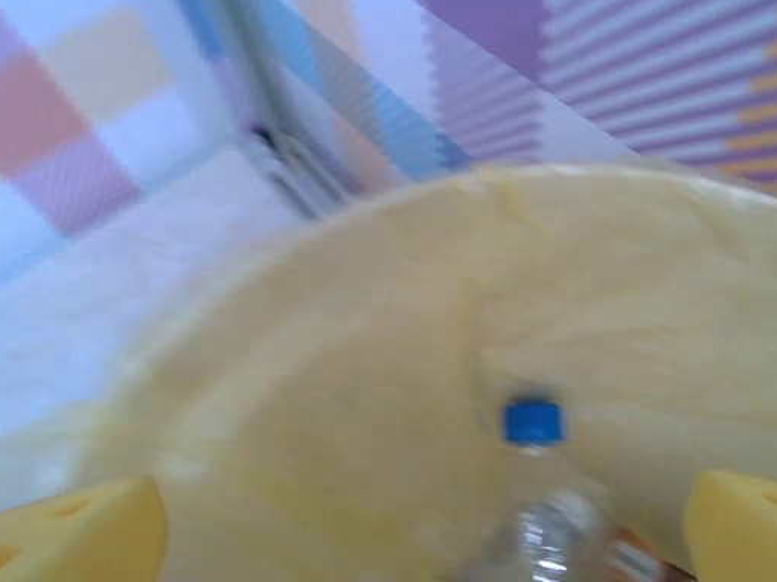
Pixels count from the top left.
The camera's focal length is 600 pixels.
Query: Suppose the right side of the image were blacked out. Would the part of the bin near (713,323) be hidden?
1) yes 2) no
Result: 1
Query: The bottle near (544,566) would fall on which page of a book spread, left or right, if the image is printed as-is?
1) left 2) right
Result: 2
